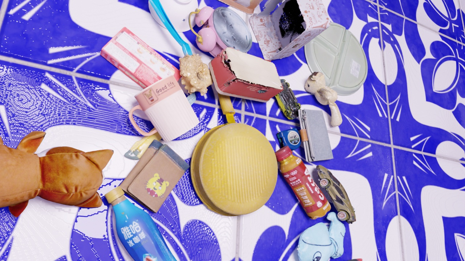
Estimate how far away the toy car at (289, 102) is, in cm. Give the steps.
Edges: (280, 80), (298, 113)
Actual span ~ 9.2 cm
Span in pixels = sqrt((298 - 280)**2 + (113 - 80)**2) = 38 px
Focal length ~ 330 px
Distance from the camera = focal length * actual span / span in pixels = 330 * 9.2 / 38 = 79.9 cm
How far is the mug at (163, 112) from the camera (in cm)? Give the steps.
Edges: (134, 128), (186, 97)
Actual span ~ 11.5 cm
Span in pixels = sqrt((186 - 134)**2 + (128 - 97)**2) = 61 px
Distance from the camera = focal length * actual span / span in pixels = 330 * 11.5 / 61 = 62.2 cm
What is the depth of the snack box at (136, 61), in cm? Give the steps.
Edges: (117, 33), (177, 81)
Actual span ~ 15.8 cm
Span in pixels = sqrt((177 - 117)**2 + (81 - 33)**2) = 77 px
Distance from the camera = focal length * actual span / span in pixels = 330 * 15.8 / 77 = 67.7 cm
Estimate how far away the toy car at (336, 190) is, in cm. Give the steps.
Edges: (317, 165), (353, 222)
Actual span ~ 16.1 cm
Span in pixels = sqrt((353 - 317)**2 + (222 - 165)**2) = 67 px
Distance from the camera = focal length * actual span / span in pixels = 330 * 16.1 / 67 = 79.3 cm
